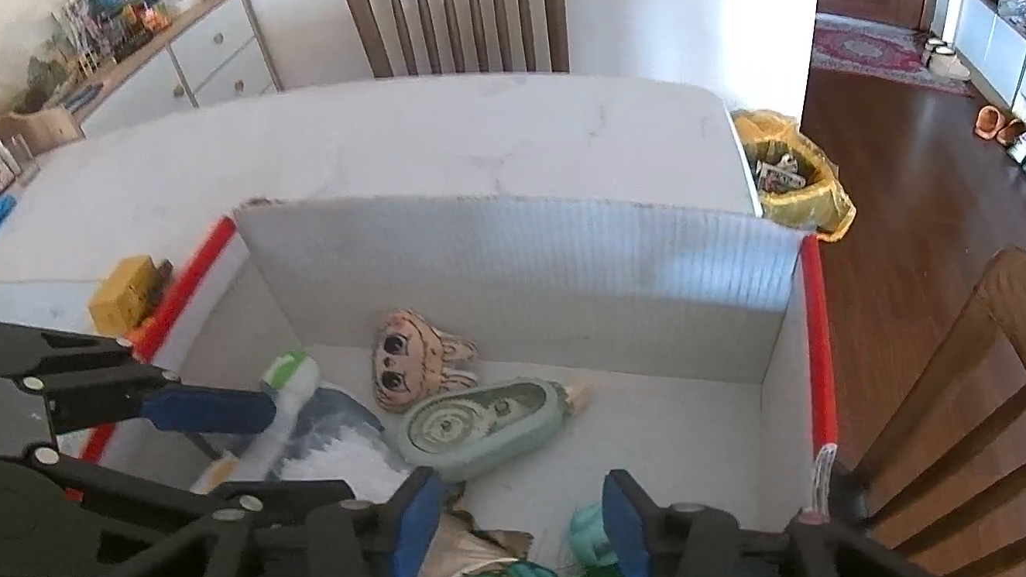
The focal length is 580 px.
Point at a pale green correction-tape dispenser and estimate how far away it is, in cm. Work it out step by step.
Position in the image: (482, 424)
Endpoints: (403, 458), (565, 390)
Size in pixels = sqrt((565 - 403)^2 + (458 - 390)^2) = 176 px
Actual size: about 8.4 cm
Depth = focal length * actual size / size in pixels = 580 * 8.4 / 176 = 27.7 cm
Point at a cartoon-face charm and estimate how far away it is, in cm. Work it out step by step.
Position in the image: (413, 356)
Endpoints: (372, 362), (477, 362)
Size in pixels = 477 - 372 = 105 px
Actual size: about 5.5 cm
Depth = focal length * actual size / size in pixels = 580 * 5.5 / 105 = 30.4 cm
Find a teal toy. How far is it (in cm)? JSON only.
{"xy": [586, 530], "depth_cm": 24.0}
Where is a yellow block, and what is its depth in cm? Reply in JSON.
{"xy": [125, 291], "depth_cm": 36.1}
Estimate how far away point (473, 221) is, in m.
0.245
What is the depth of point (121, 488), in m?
0.119
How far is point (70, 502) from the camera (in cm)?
10.3
